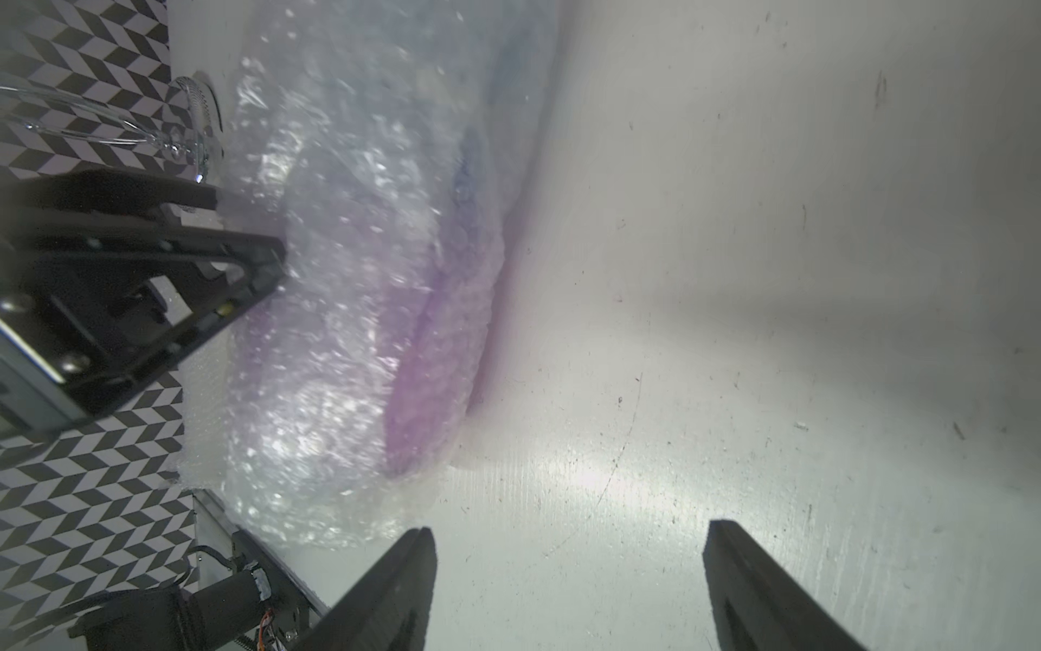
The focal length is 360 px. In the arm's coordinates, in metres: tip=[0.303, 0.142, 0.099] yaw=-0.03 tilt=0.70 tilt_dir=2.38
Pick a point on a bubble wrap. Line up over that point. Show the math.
Bubble wrap: at (381, 134)
Where the gripper would land: (636, 450)
Gap right in the picture ~ -0.069 m
Gap up in the picture ~ 0.118 m
Picture right, in the arm's axes = (cos(yaw), sin(yaw)) = (cos(-0.03), sin(-0.03)) = (1.000, -0.030)
Picture up, in the arm's axes = (-sin(yaw), cos(yaw)) = (0.030, 1.000)
Move = gap right * picture right + gap up * picture up = -0.069 * (1.000, -0.030) + 0.118 * (0.030, 1.000) = (-0.065, 0.120) m
Goal = tip + move = (0.303, 0.142) + (-0.065, 0.120) = (0.238, 0.262) m
Length of the move = sqrt((-0.065)**2 + 0.120**2) = 0.136 m
Lined up already (within 0.02 m)? 0.136 >= 0.02, so no
